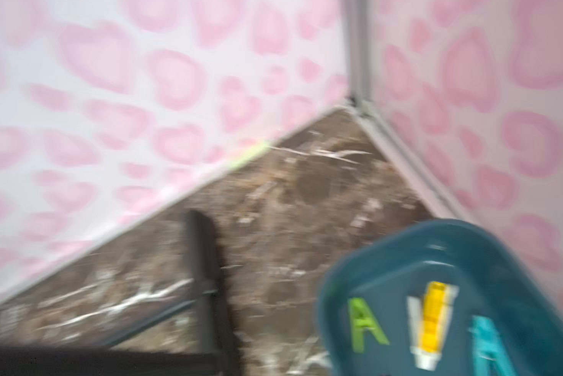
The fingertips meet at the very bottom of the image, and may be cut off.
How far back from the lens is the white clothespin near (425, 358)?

About 23.0 cm.

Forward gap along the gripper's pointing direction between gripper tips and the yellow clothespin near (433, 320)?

About 10.6 cm.

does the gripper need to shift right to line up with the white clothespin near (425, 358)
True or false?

true

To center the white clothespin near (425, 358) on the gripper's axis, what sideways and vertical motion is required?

To line the gripper up with the white clothespin near (425, 358) in its own frame, it should move 11.4 cm right and 11.7 cm down.

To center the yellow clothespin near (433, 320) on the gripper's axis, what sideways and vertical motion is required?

Move the gripper 11.9 cm right and 8.8 cm down.

